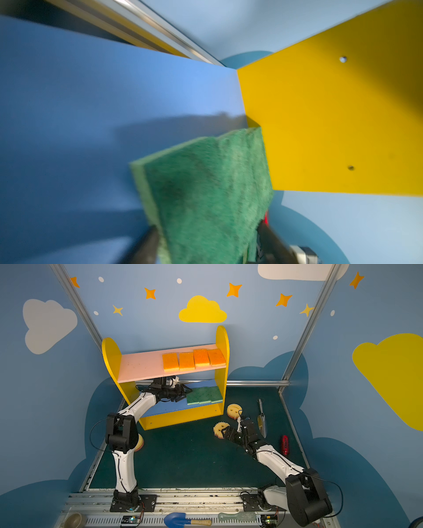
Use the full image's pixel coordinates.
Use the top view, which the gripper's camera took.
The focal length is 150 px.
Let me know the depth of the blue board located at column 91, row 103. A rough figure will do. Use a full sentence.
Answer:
The blue board located at column 91, row 103 is at a depth of 8 centimeters.
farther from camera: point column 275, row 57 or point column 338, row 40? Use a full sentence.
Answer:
Of point column 275, row 57 and point column 338, row 40, the one sitting further away is point column 275, row 57.
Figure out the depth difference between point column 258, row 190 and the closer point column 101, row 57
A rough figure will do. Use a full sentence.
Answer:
Point column 258, row 190 is farther from the camera than point column 101, row 57 by 12 centimeters.
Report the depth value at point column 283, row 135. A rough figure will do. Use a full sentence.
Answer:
Relative to the camera, point column 283, row 135 sits at a depth of 23 centimeters.
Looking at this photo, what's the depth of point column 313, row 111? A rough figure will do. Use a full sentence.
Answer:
From where the picture was taken, point column 313, row 111 is about 20 centimeters away.
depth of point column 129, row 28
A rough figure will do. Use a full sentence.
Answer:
The z-distance from the camera to point column 129, row 28 is 17 centimeters.
